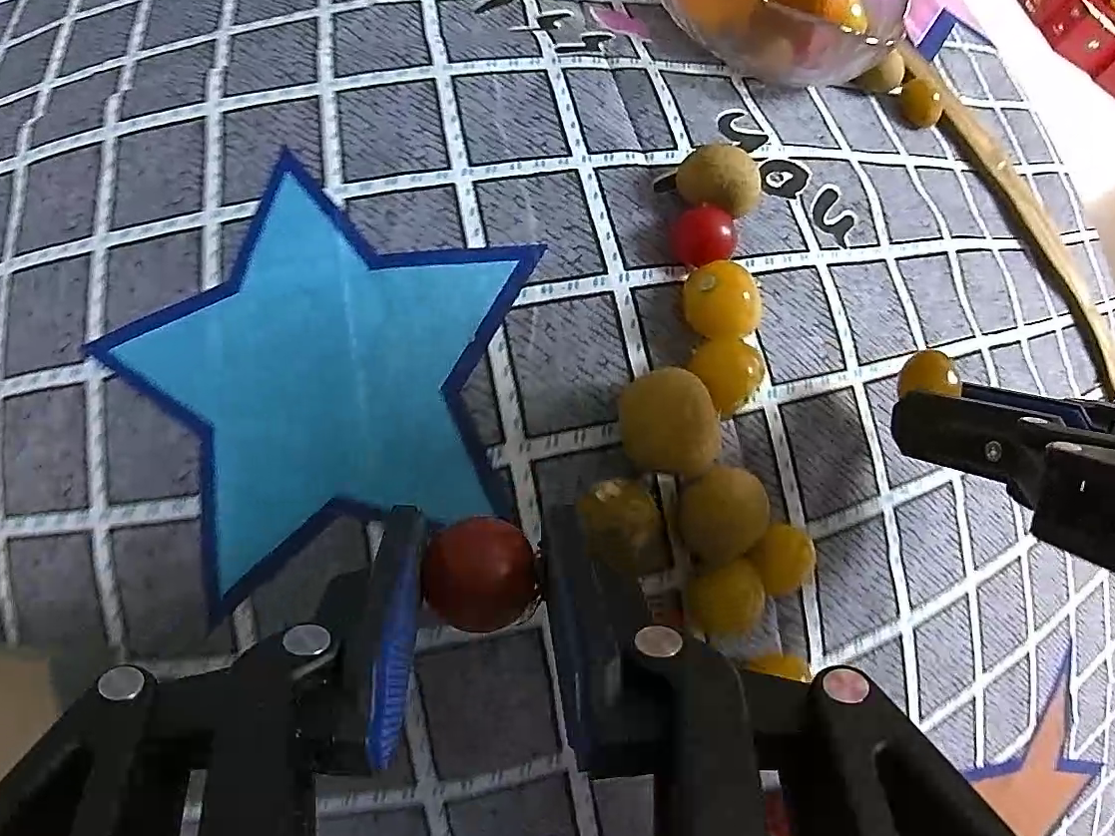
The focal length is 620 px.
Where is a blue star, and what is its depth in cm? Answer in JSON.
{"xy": [314, 374], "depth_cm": 15.9}
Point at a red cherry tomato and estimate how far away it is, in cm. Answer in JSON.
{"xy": [703, 234], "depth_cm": 16.7}
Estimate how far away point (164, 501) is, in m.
0.145
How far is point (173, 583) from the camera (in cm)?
13.9
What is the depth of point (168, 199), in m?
0.170
